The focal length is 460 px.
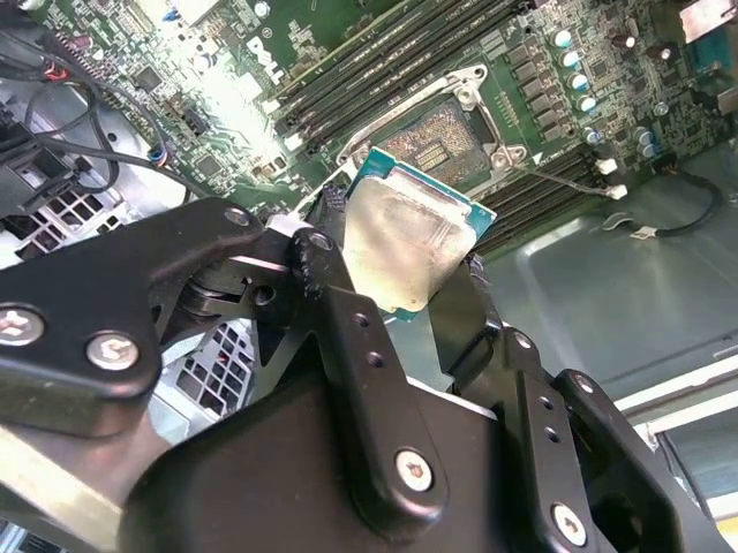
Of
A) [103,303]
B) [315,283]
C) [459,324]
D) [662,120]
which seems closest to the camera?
[103,303]

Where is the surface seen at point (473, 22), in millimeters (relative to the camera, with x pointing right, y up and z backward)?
(57, 136, -244)

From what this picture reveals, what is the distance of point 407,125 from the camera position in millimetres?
274

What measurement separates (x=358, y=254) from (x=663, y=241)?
0.669ft

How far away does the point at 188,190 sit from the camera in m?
0.306

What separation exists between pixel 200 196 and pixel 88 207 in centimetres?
7.9

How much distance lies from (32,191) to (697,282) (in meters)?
0.331

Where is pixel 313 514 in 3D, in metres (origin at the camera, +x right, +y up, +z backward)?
(-0.007, -0.030, -0.057)

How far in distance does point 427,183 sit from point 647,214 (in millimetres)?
205

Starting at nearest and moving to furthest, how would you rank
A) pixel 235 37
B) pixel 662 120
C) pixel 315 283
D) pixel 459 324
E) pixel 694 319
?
1. pixel 315 283
2. pixel 459 324
3. pixel 694 319
4. pixel 235 37
5. pixel 662 120

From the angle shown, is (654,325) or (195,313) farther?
(654,325)

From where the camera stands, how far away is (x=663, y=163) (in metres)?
0.286

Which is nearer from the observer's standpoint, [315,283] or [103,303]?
[103,303]

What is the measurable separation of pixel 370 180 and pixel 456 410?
7.3 cm

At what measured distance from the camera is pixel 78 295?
65 millimetres

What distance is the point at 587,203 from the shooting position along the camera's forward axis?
0.985 ft

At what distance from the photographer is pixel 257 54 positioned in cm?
25.6

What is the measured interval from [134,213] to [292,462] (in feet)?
1.028

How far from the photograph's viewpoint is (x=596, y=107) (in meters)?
0.268

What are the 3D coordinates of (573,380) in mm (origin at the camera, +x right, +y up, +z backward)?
(50, -26, -109)

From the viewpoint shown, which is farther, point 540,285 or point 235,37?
point 540,285

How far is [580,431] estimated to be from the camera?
0.335ft

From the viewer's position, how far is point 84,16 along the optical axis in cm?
24.6
